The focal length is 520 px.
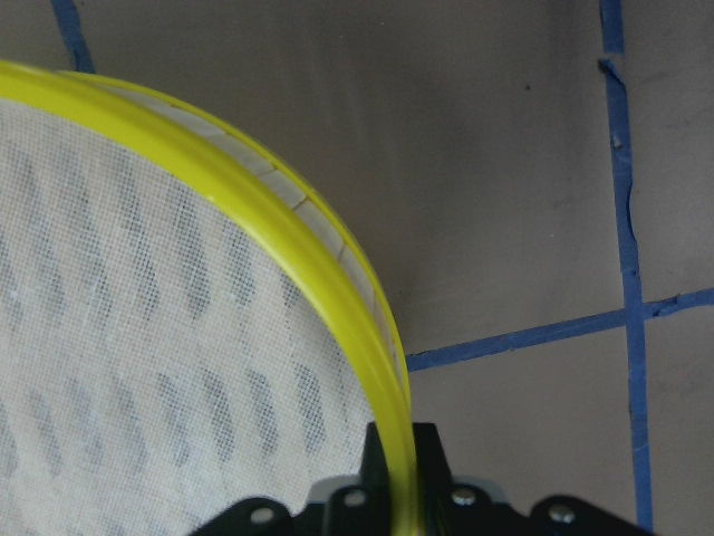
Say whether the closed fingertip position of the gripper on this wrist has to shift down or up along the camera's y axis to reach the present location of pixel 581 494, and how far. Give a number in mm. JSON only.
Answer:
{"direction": "down", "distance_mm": 76}

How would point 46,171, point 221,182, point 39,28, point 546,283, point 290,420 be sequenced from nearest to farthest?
1. point 221,182
2. point 46,171
3. point 290,420
4. point 39,28
5. point 546,283

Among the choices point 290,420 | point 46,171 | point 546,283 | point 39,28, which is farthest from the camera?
point 546,283

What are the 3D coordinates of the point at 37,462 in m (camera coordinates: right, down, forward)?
(-0.107, 0.064, 0.171)

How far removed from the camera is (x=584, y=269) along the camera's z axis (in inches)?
10.63

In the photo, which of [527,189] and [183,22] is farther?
[527,189]

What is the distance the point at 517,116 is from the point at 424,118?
4.5 cm

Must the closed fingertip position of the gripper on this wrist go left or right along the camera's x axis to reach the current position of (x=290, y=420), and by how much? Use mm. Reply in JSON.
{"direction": "left", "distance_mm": 33}

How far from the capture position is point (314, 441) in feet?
0.527

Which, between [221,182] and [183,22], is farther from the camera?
[183,22]

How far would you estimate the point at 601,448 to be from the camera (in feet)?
0.980

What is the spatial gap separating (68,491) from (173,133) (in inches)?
5.29

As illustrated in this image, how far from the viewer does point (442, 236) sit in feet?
0.855

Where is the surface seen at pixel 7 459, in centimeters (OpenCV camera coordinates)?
(-11.6, 6.3, 17.0)

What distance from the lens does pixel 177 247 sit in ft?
0.482

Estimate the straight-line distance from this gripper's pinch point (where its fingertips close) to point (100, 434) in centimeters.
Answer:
9.6

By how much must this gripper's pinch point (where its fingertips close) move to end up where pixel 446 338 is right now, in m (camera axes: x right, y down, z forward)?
(0.035, -0.020, 0.115)

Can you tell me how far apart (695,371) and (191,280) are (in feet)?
0.920

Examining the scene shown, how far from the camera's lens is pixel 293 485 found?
0.166 metres

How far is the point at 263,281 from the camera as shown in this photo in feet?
0.484

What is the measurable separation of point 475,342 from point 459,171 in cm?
9.1

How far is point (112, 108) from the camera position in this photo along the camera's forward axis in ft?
0.355

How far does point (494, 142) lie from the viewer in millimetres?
250

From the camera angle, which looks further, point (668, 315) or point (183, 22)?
point (668, 315)

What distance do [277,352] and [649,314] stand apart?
0.721ft

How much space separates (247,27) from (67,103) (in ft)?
0.469

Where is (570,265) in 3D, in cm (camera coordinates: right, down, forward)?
(10.9, -0.1, 26.9)
